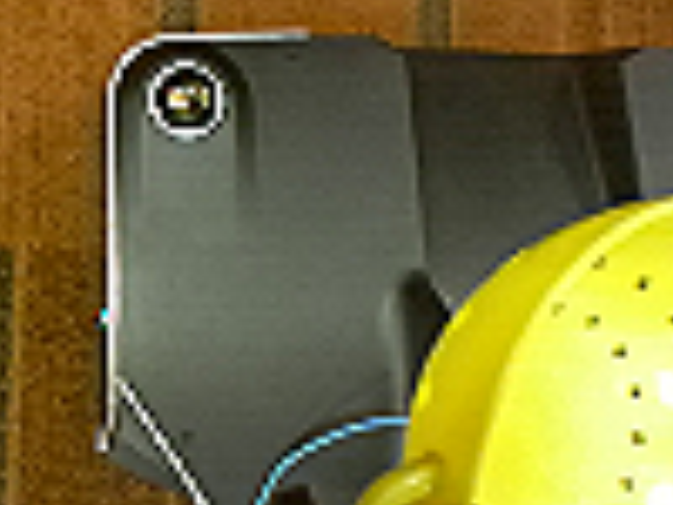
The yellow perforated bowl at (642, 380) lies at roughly 166 millimeters from the camera.
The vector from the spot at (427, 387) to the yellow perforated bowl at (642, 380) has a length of 55 millimeters.
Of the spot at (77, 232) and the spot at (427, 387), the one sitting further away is the spot at (77, 232).
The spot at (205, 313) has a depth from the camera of 422 millimeters.
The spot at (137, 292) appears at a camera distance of 410 millimeters.
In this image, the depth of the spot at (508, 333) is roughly 144 millimeters.
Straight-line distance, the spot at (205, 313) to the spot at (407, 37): 527 millimeters.
